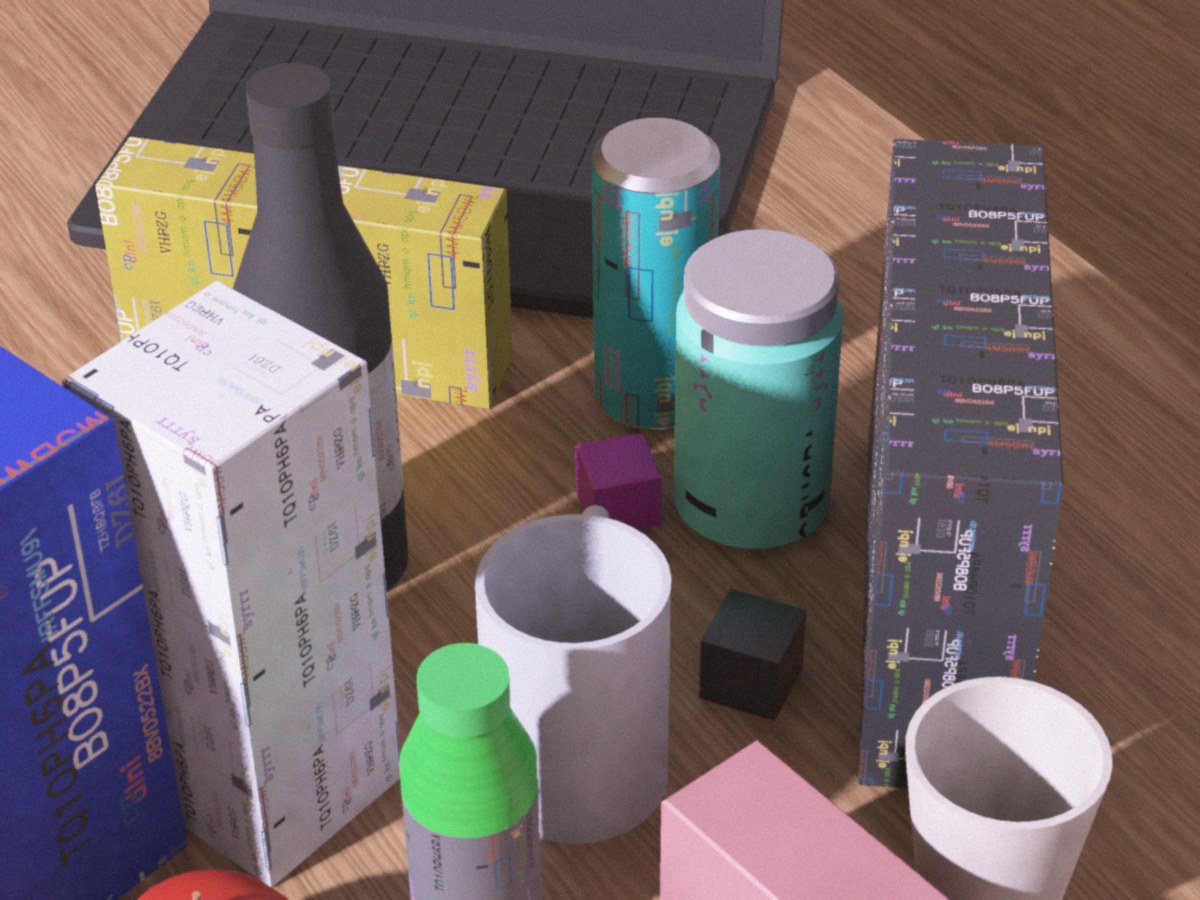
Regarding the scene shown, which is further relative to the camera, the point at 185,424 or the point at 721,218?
the point at 721,218

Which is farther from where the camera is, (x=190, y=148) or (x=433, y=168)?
(x=433, y=168)

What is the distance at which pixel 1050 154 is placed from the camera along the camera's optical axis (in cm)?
240.0

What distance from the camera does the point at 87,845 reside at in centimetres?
87.9

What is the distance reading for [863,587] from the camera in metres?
1.029

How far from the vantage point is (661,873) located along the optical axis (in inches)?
34.55

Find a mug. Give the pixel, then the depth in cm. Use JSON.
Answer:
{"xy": [588, 686], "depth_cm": 87.3}

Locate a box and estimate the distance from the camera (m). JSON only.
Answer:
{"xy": [257, 570], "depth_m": 0.821}

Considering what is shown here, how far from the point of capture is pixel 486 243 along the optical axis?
106.6 centimetres

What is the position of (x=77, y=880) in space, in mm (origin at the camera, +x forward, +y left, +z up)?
(883, 184, -152)

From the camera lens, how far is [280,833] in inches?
35.42

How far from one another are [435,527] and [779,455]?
0.504ft

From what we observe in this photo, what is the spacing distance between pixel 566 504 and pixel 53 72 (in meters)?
0.442

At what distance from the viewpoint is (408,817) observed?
839mm

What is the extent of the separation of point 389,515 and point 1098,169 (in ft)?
4.958

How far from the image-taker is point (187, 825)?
0.930m

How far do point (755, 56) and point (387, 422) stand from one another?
405mm

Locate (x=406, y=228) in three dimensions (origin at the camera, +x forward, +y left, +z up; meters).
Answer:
(1.063, 0.082, 0.094)

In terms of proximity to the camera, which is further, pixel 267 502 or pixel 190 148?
pixel 190 148
